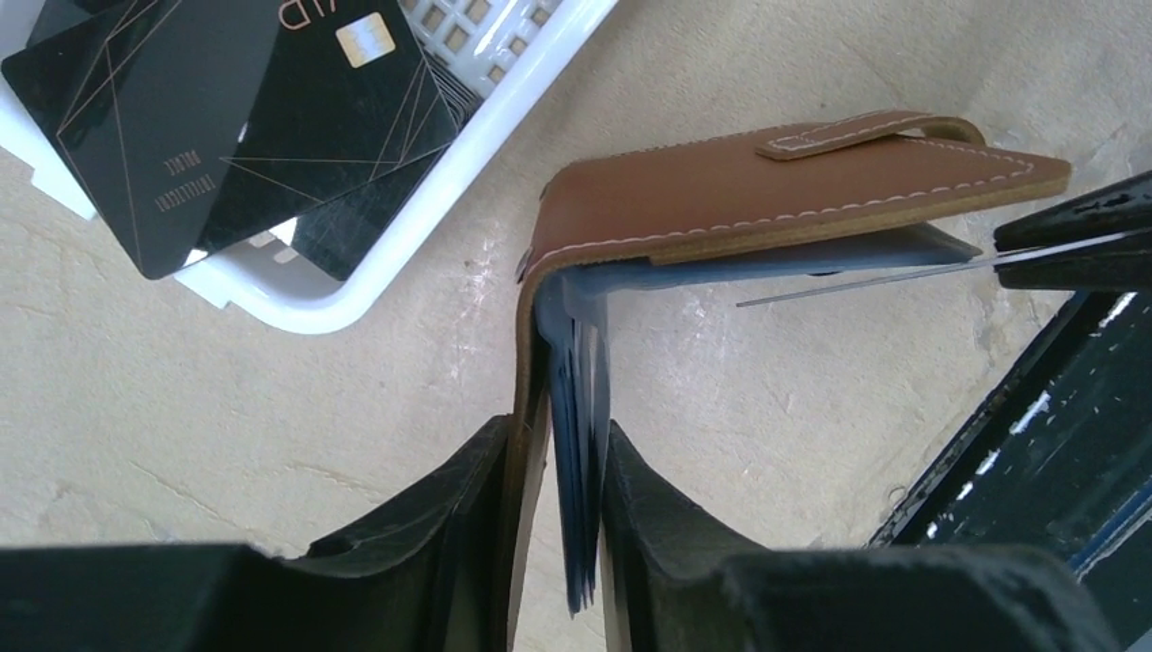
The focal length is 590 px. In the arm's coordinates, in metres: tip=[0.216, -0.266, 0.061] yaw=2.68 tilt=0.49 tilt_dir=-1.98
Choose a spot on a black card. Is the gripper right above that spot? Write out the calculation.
Black card: at (226, 109)
Going straight down, the gripper lands at: (564, 348)
Offset right in the picture: about -0.075 m
Offset up in the picture: about 0.076 m
Picture right, in the arm's axes = (cos(yaw), sin(yaw)) = (cos(2.68), sin(2.68)) = (-0.895, 0.445)
Picture up, in the arm's axes = (-sin(yaw), cos(yaw)) = (-0.445, -0.895)
Move = offset right * picture right + offset up * picture up = -0.075 * (-0.895, 0.445) + 0.076 * (-0.445, -0.895) = (0.033, -0.101) m
Goal = tip + move = (0.216, -0.266) + (0.033, -0.101) = (0.249, -0.367) m
Distance to move = sqrt(0.033^2 + (-0.101)^2) = 0.106 m
Lined up (within 0.02 m)? 0.106 >= 0.02, so no
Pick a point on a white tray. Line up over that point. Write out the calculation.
White tray: at (290, 295)
Going straight down, the gripper lands at: (564, 348)
Offset right in the picture: about -0.068 m
Offset up in the picture: about 0.031 m
Picture right, in the arm's axes = (cos(yaw), sin(yaw)) = (cos(2.68), sin(2.68)) = (-0.895, 0.445)
Picture up, in the arm's axes = (-sin(yaw), cos(yaw)) = (-0.445, -0.895)
Move = offset right * picture right + offset up * picture up = -0.068 * (-0.895, 0.445) + 0.031 * (-0.445, -0.895) = (0.047, -0.058) m
Goal = tip + move = (0.216, -0.266) + (0.047, -0.058) = (0.263, -0.324) m
Distance to move = sqrt(0.047^2 + (-0.058)^2) = 0.075 m
Already lined up (within 0.02 m)? 0.075 >= 0.02, so no
